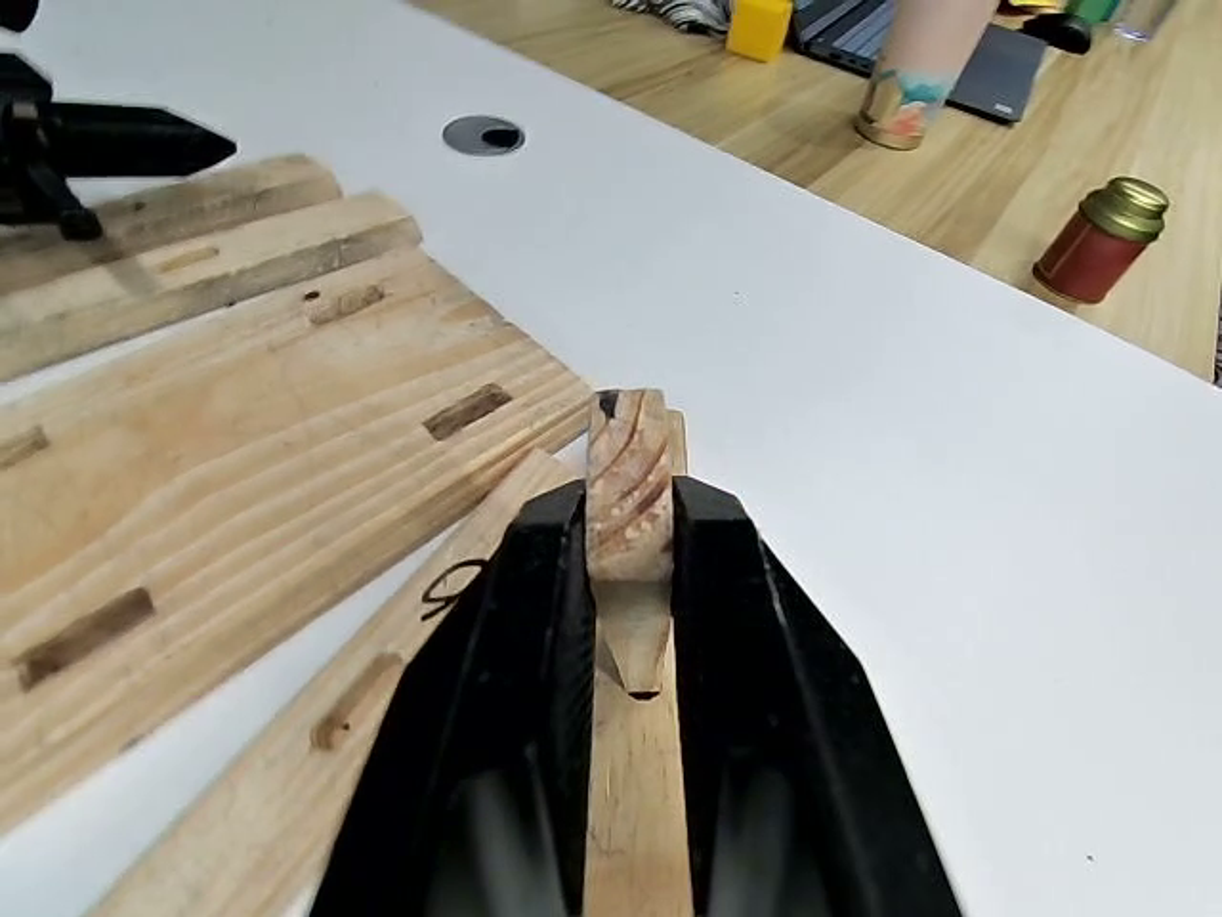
Need the farther of the red can at pixel (1091, 237) and the cup at pixel (900, 98) from the camera.

the cup

Would a 3.1 centimetres slot accommodate the red can at pixel (1091, 237) widthwise? Yes or no?

no

how far is it the red can at pixel (1091, 237) to the cup at pixel (900, 98)

20.0 centimetres

